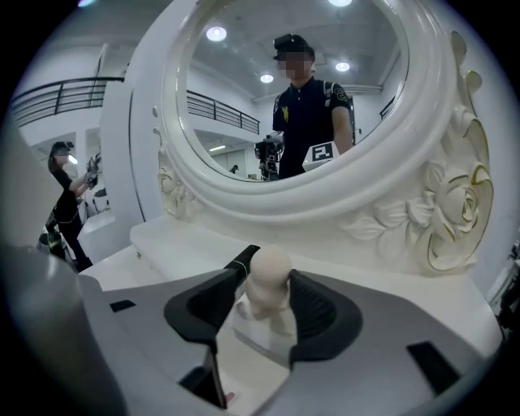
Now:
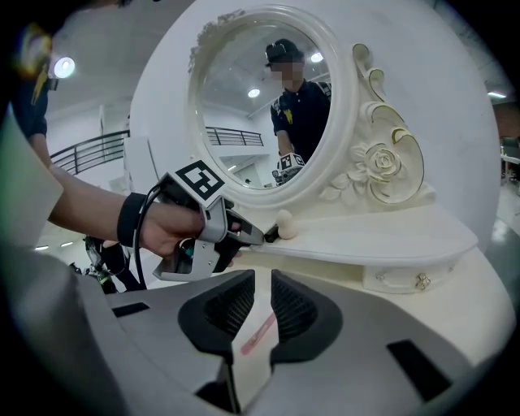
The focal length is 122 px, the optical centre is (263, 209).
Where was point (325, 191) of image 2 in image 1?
[358, 222]
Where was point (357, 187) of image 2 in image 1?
[411, 232]
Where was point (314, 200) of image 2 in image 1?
[329, 230]
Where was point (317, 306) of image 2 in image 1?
on the gripper
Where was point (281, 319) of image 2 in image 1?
on the gripper
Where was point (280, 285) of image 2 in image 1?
on the gripper
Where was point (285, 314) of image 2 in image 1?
on the gripper
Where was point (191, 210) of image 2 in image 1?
out of view
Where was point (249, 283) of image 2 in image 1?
on the gripper
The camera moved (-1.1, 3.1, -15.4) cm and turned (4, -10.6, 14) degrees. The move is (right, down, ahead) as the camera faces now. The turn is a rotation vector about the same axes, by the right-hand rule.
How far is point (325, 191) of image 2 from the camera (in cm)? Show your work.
Same point in image 1: (358, 222)
Lens distortion: too large to triangulate
Estimated depth ≈ 24.4 cm
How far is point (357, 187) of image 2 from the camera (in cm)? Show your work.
Same point in image 1: (411, 232)
Lens distortion: too large to triangulate
Estimated depth ≈ 20.3 cm
